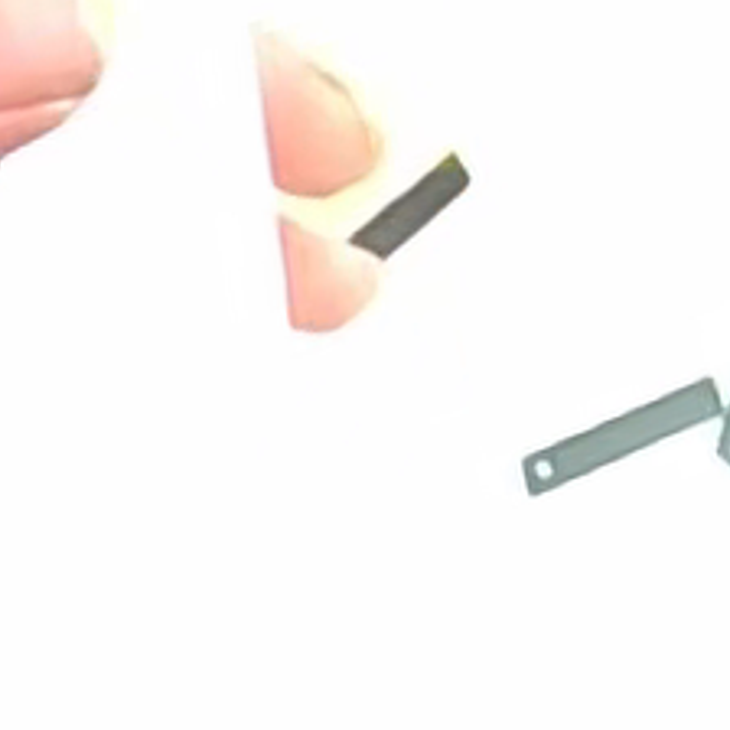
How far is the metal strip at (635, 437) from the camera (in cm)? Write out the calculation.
Opposite edges: (522, 480), (721, 393)
Actual size ≈ 7.4 cm
Apparent size = √((721 - 522)² + (480 - 393)²) = 217 px
Focal length ≈ 2040 px
Distance = focal length · actual size / apparent size = 2040 · 7.4 / 217 = 69.6 cm
